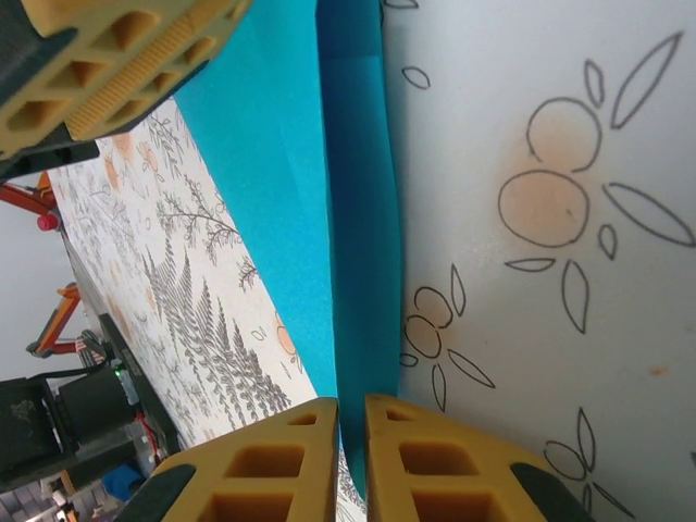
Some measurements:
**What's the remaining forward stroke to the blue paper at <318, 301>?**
0.019m.

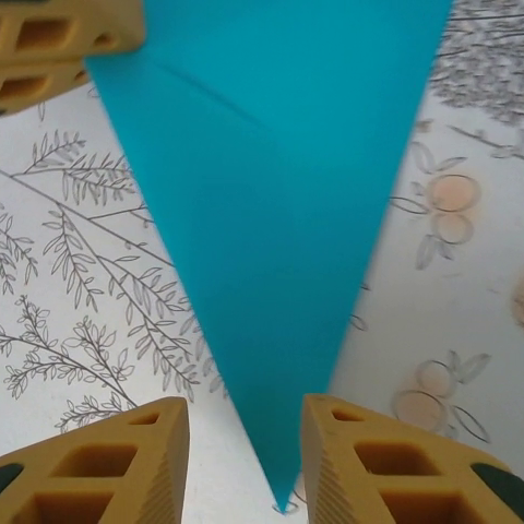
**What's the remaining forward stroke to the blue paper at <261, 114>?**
0.060m.

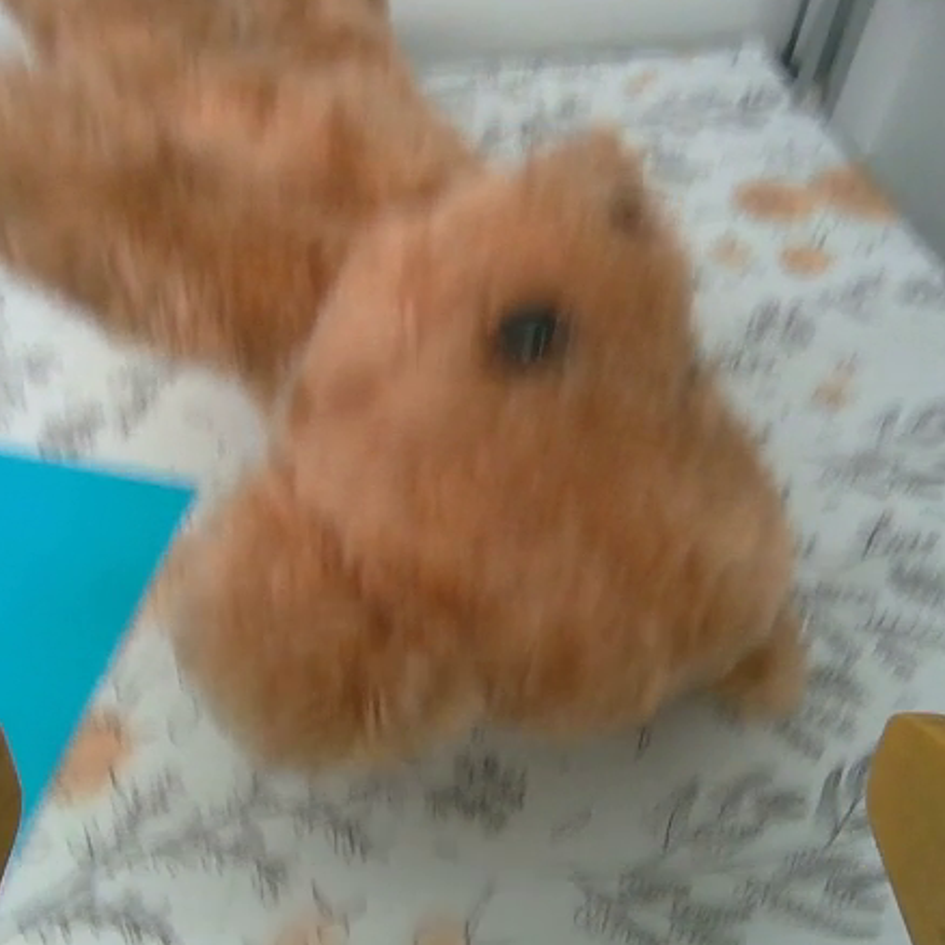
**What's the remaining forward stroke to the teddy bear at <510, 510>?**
0.054m.

